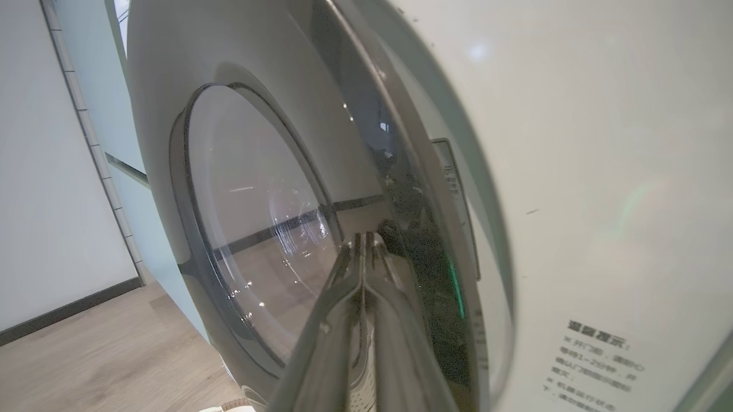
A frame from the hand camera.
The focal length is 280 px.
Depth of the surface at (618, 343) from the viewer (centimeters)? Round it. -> Approximately 9 cm.
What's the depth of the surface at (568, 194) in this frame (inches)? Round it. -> 4 in, roughly.
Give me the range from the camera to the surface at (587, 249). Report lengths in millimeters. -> The camera is 91 mm from the surface at (587, 249).
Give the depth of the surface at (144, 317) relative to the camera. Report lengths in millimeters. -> 865 mm from the camera.
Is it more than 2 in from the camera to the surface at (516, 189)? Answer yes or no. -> Yes.
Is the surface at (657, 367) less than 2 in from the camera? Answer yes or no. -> No.
